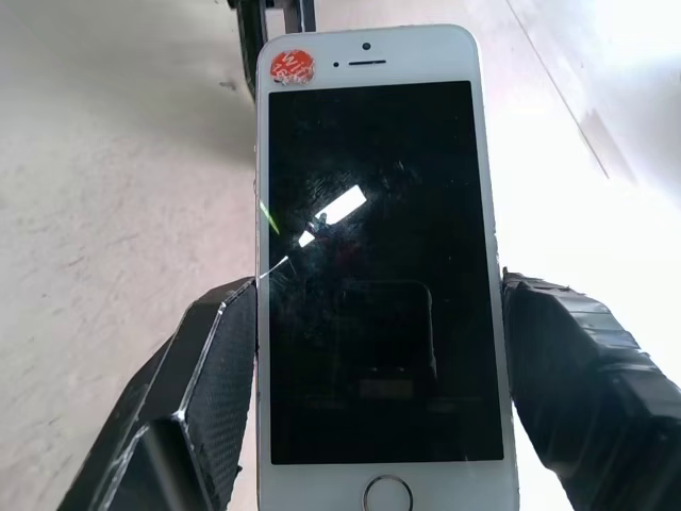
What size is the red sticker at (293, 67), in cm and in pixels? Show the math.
Physical size ≈ 1.1 cm
Endpoints: (270, 67), (313, 67)
Size in pixels = 313 - 270 = 43 px
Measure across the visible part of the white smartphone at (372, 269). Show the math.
Physical size ≈ 5.3 cm
Endpoints: (258, 272), (497, 267)
Size in pixels = √((497 - 258)² + (272 - 267)²) = 239 px
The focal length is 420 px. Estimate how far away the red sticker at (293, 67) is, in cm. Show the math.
Distance from the camera = focal length · physical size / size in pixels = 420 · 1.1 / 43 = 10.7 cm
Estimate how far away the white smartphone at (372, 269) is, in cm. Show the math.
Distance from the camera = focal length · physical size / size in pixels = 420 · 5.3 / 239 = 9.3 cm
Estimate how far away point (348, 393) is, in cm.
8.8
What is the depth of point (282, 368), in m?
0.090
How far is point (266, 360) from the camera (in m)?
0.091
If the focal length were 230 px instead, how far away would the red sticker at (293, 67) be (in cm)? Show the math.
Distance from the camera = focal length · physical size / size in pixels = 230 · 1.1 / 43 = 5.9 cm
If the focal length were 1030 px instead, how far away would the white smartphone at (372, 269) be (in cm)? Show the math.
Distance from the camera = focal length · physical size / size in pixels = 1030 · 5.3 / 239 = 22.8 cm
